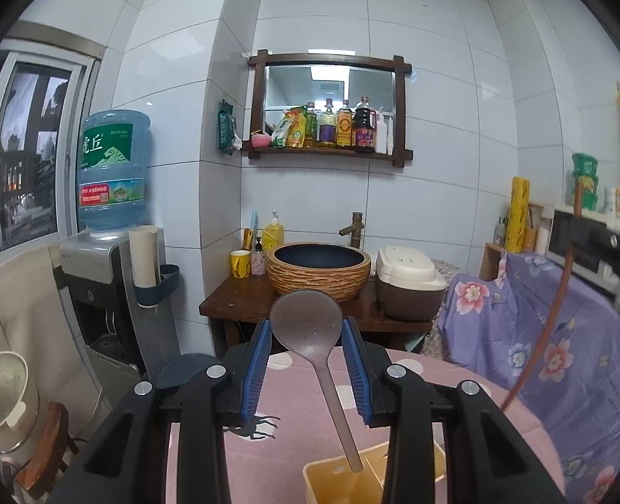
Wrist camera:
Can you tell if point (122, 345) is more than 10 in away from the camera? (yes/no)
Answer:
yes
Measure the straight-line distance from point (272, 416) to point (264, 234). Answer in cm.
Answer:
82.7
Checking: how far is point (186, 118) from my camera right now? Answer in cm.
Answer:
68.8
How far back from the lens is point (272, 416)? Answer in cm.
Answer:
38.2
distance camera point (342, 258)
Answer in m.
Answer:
1.020
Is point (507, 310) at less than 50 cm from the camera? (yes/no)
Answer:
no
